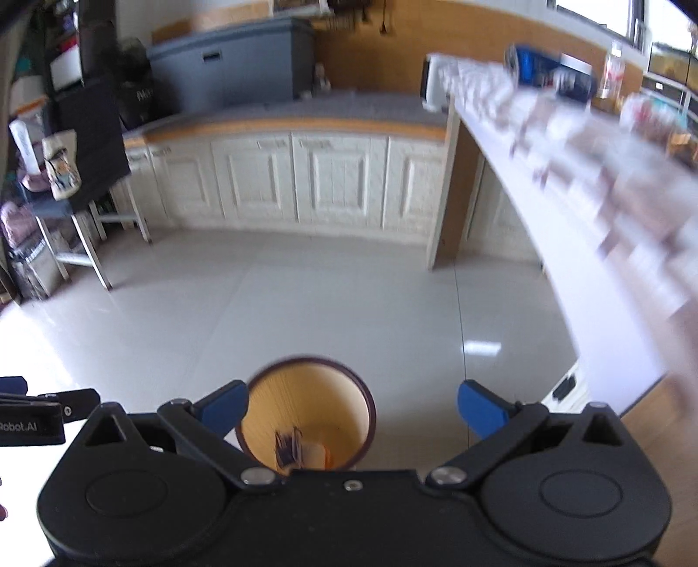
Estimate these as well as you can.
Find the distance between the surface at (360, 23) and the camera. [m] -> About 1.093 meters.
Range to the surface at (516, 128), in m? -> I'd say 0.230 meters.
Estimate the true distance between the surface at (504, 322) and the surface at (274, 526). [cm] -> Roughly 109.7 centimeters in a straight line.
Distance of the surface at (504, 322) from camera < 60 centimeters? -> No
